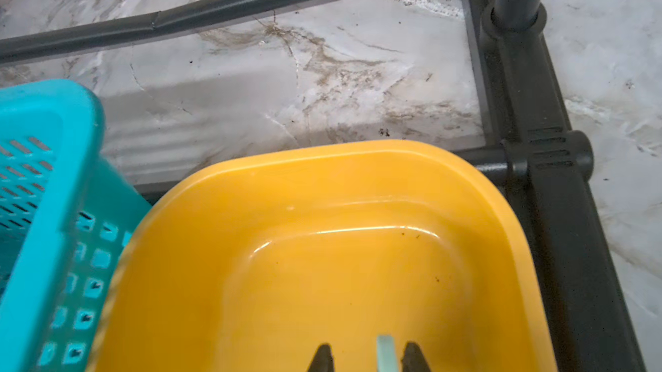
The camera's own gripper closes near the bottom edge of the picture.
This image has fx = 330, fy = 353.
Determine the left-right offset of the yellow tray at <337, 244> from the fingertips. In centimeters, please. Reply in plain English.
Answer: Roughly 2 centimetres left for the yellow tray at <337, 244>.
Along the approach axis only, how far from the fingertips to the yellow tray at <337, 244>? In centimeters, please. Reply in plain English.
Answer: About 9 centimetres along the axis.
